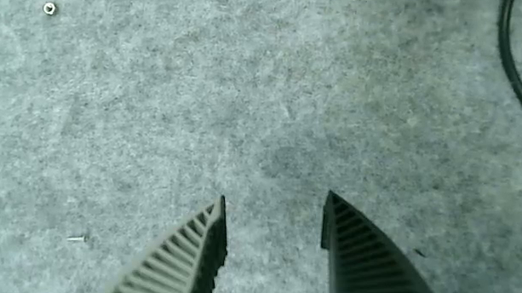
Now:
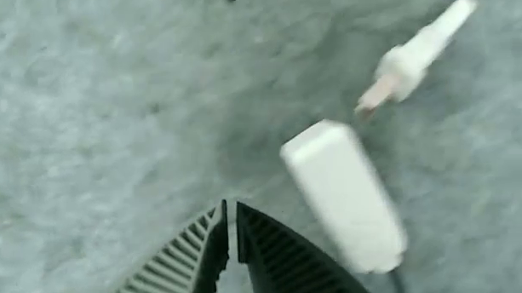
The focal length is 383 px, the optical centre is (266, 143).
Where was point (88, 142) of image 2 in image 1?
[366, 208]
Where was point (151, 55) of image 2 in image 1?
[440, 142]
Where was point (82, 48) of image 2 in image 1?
[380, 125]
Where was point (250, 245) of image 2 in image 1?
on the gripper
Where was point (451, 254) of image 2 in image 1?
out of view
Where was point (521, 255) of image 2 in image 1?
out of view
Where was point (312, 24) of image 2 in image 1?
out of view
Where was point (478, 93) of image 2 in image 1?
out of view
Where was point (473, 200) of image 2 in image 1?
out of view
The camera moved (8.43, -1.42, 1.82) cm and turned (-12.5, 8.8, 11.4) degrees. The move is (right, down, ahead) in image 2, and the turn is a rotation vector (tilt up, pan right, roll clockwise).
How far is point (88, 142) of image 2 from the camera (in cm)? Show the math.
Same point in image 1: (366, 208)
Lens distortion: small
Corrected for the turn = (366, 208) rotated by (12.5, -8.8, -11.4) degrees = (307, 109)
Parallax in x = 307 - 88 = 219 px
Pixels from centre = 307 - 266 = 41 px
Depth = (focal length * move right - pixels from centre * move ahead) / parallax = (383 * 8.43 - 41 * 1.82) / 219 = (3228.69 - 74.62) / 219 = 3154.07 / 219 = 14.4 cm
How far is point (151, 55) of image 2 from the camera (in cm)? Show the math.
Same point in image 1: (440, 142)
Lens distortion: small
Corrected for the turn = (440, 142) rotated by (12.5, -8.8, -11.4) degrees = (366, 31)
Parallax in x = 366 - 151 = 215 px
Pixels from centre = 366 - 266 = 100 px
Depth = (focal length * move right - pixels from centre * move ahead) / parallax = (383 * 8.43 - 100 * 1.82) / 215 = (3228.69 - 182) / 215 = 3046.69 / 215 = 14.2 cm
